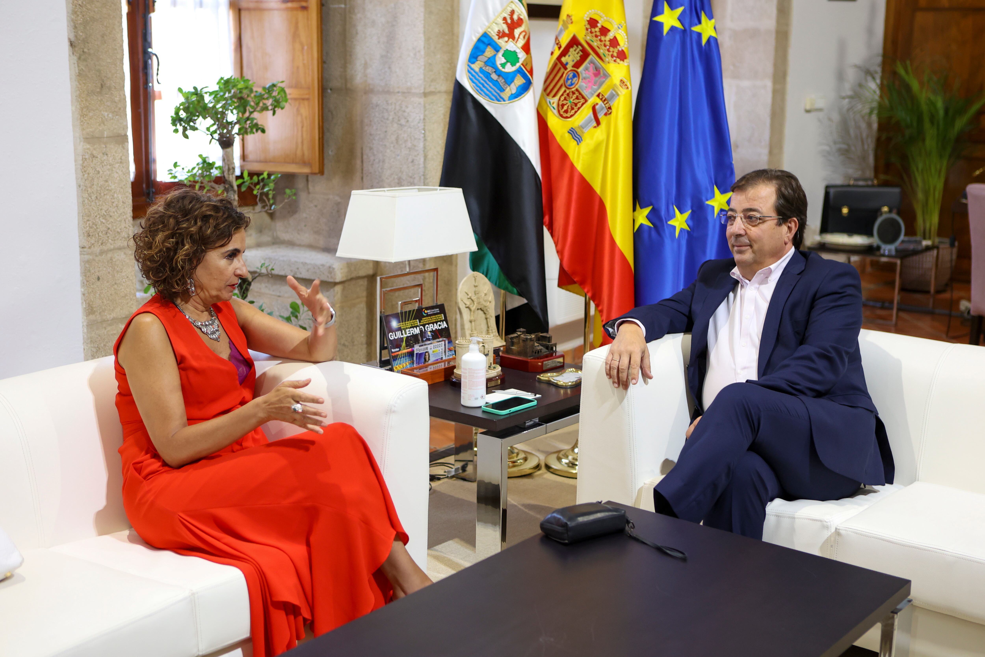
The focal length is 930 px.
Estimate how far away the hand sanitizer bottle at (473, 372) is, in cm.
260.0
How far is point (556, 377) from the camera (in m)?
2.879
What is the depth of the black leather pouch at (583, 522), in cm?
176.9
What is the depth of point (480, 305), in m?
2.859
